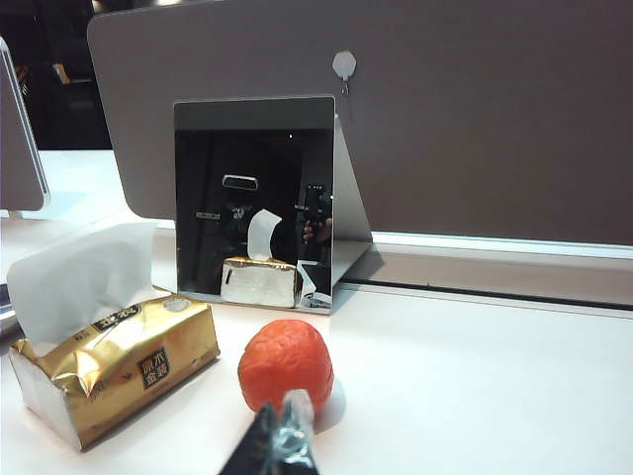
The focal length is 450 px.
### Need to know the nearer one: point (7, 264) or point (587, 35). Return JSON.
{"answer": "point (587, 35)"}

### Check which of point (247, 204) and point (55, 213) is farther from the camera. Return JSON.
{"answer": "point (55, 213)"}

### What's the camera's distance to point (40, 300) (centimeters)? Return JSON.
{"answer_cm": 33.4}

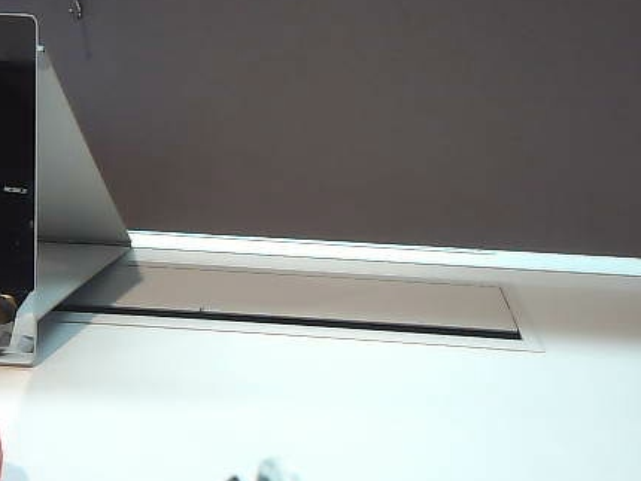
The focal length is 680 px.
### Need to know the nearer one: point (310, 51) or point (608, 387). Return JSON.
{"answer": "point (608, 387)"}

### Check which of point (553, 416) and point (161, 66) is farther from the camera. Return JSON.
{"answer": "point (161, 66)"}

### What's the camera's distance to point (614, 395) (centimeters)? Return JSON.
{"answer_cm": 45.7}

